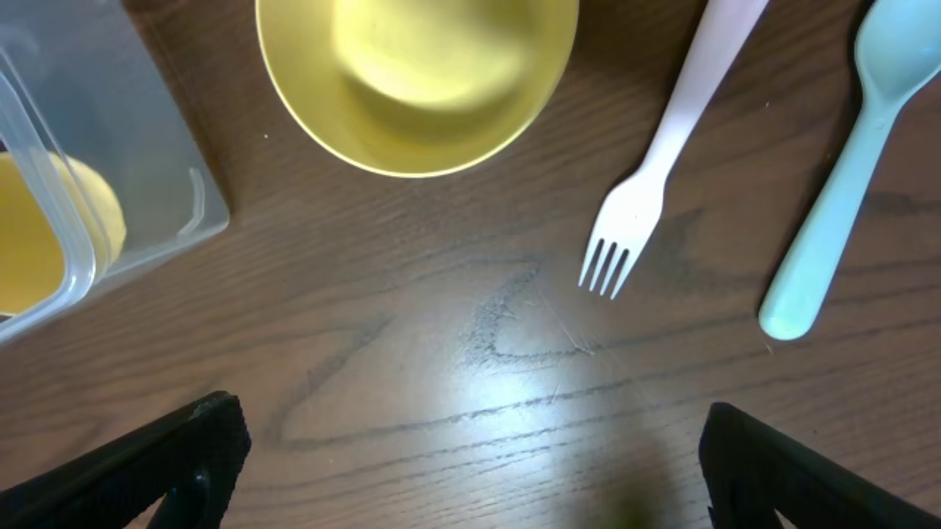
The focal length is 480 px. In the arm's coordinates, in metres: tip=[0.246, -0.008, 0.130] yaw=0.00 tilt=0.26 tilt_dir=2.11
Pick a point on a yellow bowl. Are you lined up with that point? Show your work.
Yellow bowl: pixel (416, 80)
Where the gripper would land: (507, 274)
Error right in the image ≈ -0.043 m
Error up in the image ≈ 0.091 m
Image right, in the arm's axes = (cos(yaw), sin(yaw)) = (cos(0.00), sin(0.00)) = (1.000, 0.000)
Image up, in the arm's axes = (-sin(yaw), cos(yaw)) = (0.000, 1.000)
Move = error right · image right + error up · image up = -0.043 · (1.000, 0.000) + 0.091 · (0.000, 1.000) = (-0.043, 0.091) m
Goal = tip + move = (0.246, -0.008) + (-0.043, 0.091) = (0.203, 0.083) m
Length of the move = √((-0.043)² + 0.091²) = 0.101 m
Lined up (within 0.02 m)? 0.101 ≥ 0.02, so no
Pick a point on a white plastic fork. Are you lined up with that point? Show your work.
White plastic fork: pixel (632, 207)
Where the gripper would land: (507, 274)
Error right in the image ≈ 0.056 m
Error up in the image ≈ 0.035 m
Image right, in the arm's axes = (cos(yaw), sin(yaw)) = (cos(0.00), sin(0.00)) = (1.000, 0.000)
Image up, in the arm's axes = (-sin(yaw), cos(yaw)) = (0.000, 1.000)
Move = error right · image right + error up · image up = 0.056 · (1.000, 0.000) + 0.035 · (0.000, 1.000) = (0.056, 0.035) m
Goal = tip + move = (0.246, -0.008) + (0.056, 0.035) = (0.302, 0.027) m
Length of the move = √(0.056² + 0.035²) = 0.066 m
Lined up (within 0.02 m)? 0.066 ≥ 0.02, so no
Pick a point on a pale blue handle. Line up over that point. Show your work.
Pale blue handle: pixel (796, 294)
Where the gripper would land: (507, 274)
Error right in the image ≈ 0.129 m
Error up in the image ≈ -0.002 m
Image right, in the arm's axes = (cos(yaw), sin(yaw)) = (cos(0.00), sin(0.00)) = (1.000, 0.000)
Image up, in the arm's axes = (-sin(yaw), cos(yaw)) = (0.000, 1.000)
Move = error right · image right + error up · image up = 0.129 · (1.000, 0.000) + (-0.002) · (0.000, 1.000) = (0.129, -0.002) m
Goal = tip + move = (0.246, -0.008) + (0.129, -0.002) = (0.375, -0.010) m
Length of the move = √(0.129² + (-0.002)²) = 0.129 m
Already lined up (within 0.02 m)? 0.129 ≥ 0.02, so no
